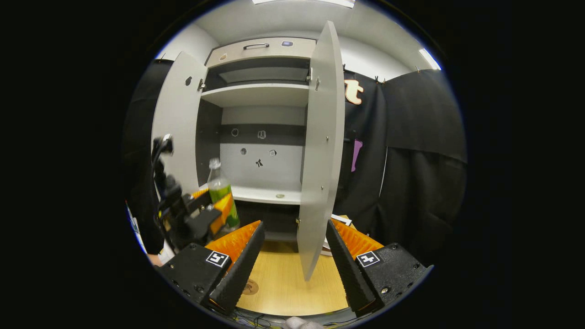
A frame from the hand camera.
From this vantage point, how far off is the surface at (325, 114)? No need to be exact.
=> ~249 millimetres
Which one is closer up, the surface at (252, 106) or the surface at (365, 175)?
=> the surface at (252, 106)
Less than 96 millimetres from the camera: is that where the surface at (337, 157) is? Write 1 for yes and 0 for no.
=> 0
Which is closest to the camera between the surface at (303, 133) and the surface at (408, 162)?
=> the surface at (303, 133)
